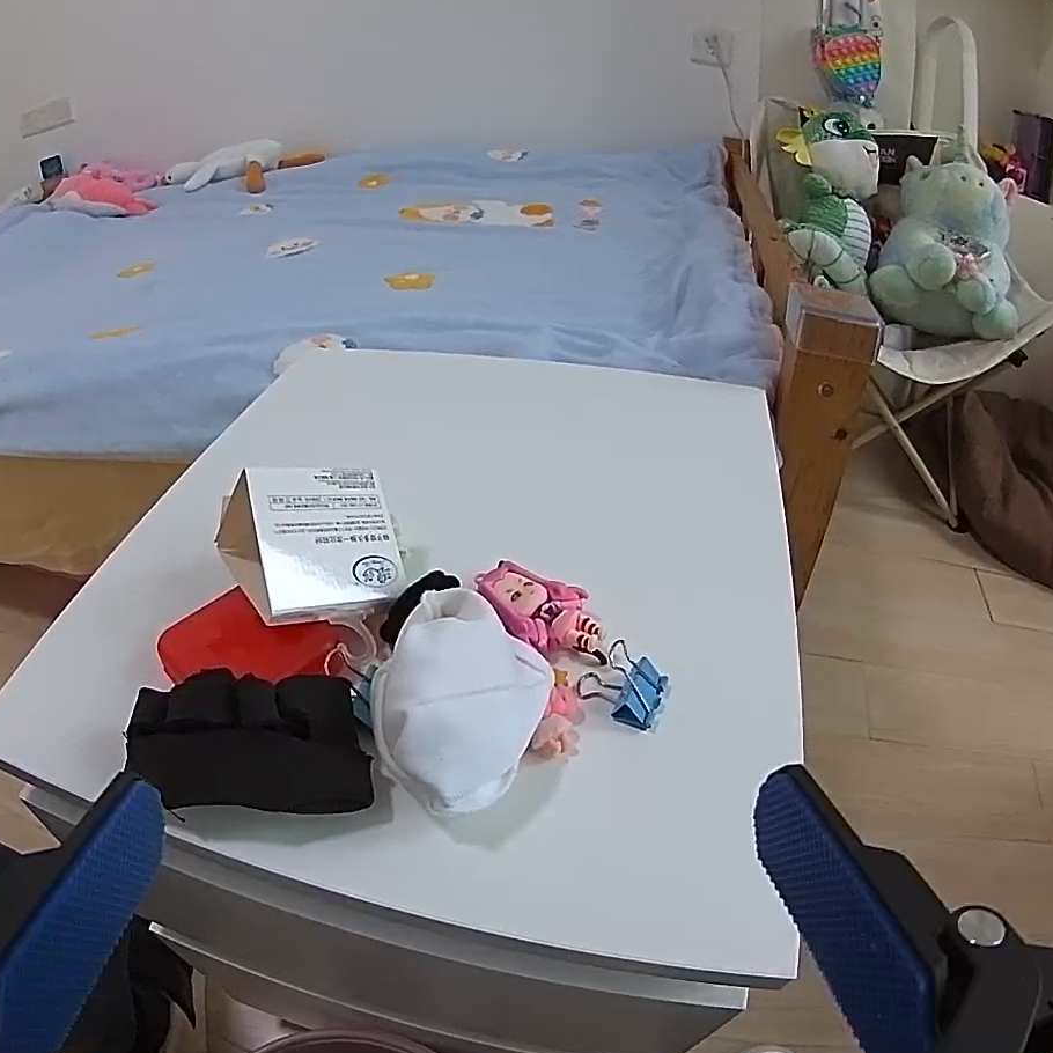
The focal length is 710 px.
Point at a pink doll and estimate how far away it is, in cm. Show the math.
Position in the image: (540, 609)
Edges: (474, 588), (600, 635)
Apparent span = √((600 - 474)² + (635 - 588)²) = 134 px
Real span ≈ 5.6 cm
Depth = focal length · real span / apparent span = 710 · 5.6 / 134 = 29.7 cm
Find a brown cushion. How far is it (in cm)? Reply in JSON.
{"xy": [1042, 494], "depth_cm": 97.0}
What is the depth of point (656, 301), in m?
0.739
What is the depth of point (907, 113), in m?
0.929
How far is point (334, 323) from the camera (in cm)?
71.4
